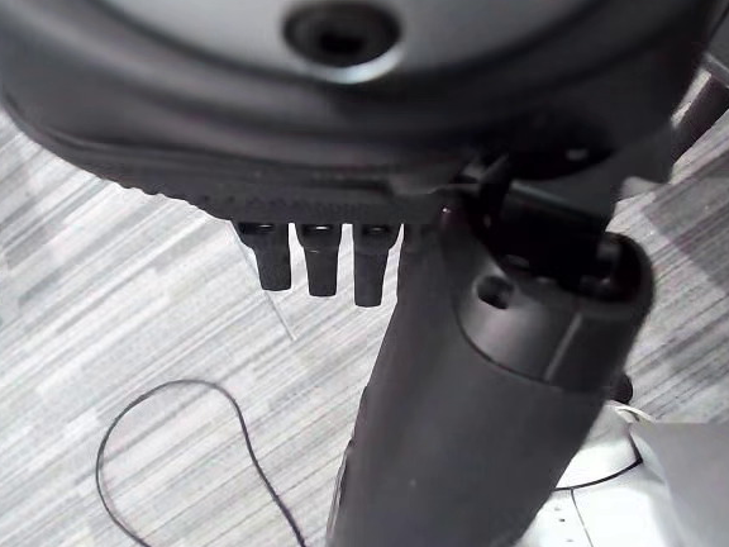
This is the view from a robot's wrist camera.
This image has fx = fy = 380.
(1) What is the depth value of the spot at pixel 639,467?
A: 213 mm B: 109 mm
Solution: A
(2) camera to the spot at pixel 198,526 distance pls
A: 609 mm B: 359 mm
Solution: A
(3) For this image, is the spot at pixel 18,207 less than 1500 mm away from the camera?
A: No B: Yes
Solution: B
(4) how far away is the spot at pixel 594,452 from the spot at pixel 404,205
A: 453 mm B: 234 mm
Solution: B
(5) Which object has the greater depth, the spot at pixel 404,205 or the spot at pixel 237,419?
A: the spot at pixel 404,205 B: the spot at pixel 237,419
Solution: B
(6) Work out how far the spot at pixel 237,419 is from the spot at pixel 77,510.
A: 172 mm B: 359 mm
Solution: B
